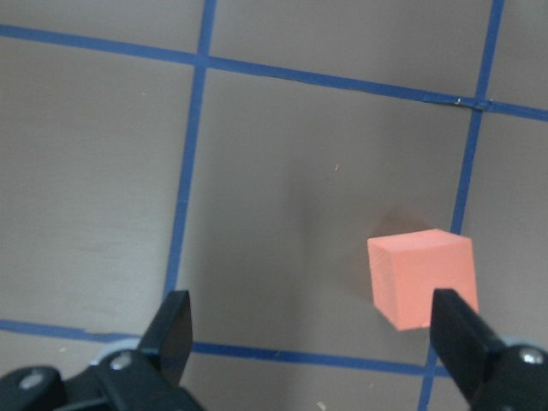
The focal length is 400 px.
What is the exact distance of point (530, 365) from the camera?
9.5 cm

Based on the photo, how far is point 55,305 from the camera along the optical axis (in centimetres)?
33.8

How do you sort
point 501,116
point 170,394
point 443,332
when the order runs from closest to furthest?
1. point 170,394
2. point 443,332
3. point 501,116

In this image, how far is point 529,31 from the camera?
0.35 metres

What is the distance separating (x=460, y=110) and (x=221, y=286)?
260 millimetres

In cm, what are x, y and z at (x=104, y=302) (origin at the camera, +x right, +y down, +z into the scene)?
(-15.0, 8.4, 34.1)

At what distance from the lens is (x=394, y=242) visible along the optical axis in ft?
1.07

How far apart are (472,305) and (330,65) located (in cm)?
22.3

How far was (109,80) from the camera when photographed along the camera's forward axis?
1.085 feet

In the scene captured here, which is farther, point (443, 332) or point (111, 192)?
point (111, 192)

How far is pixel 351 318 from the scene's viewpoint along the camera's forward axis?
1.174 feet

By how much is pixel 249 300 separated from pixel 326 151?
0.477 feet

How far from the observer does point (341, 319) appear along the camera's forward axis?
0.36 metres

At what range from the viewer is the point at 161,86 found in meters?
0.33

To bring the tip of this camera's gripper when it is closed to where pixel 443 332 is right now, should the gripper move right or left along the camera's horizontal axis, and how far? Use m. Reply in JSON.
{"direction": "right", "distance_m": 0.042}

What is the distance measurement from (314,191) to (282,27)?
5.54 inches

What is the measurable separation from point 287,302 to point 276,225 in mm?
69

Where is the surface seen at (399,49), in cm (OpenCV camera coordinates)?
(10.2, -13.4, 34.6)

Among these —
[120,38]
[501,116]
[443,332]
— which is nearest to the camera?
[443,332]

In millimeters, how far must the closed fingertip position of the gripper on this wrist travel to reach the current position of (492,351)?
69

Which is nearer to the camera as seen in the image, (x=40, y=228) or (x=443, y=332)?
(x=443, y=332)

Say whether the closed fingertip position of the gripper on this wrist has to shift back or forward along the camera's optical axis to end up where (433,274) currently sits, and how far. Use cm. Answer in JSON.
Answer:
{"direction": "forward", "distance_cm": 13.9}

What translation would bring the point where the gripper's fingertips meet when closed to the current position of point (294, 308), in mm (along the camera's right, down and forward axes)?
(0, 53, 194)

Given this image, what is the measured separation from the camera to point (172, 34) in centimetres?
33.1

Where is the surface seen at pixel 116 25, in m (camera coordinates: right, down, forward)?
(-0.135, -0.147, 0.328)

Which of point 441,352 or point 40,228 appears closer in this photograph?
point 441,352

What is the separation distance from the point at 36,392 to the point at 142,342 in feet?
0.09
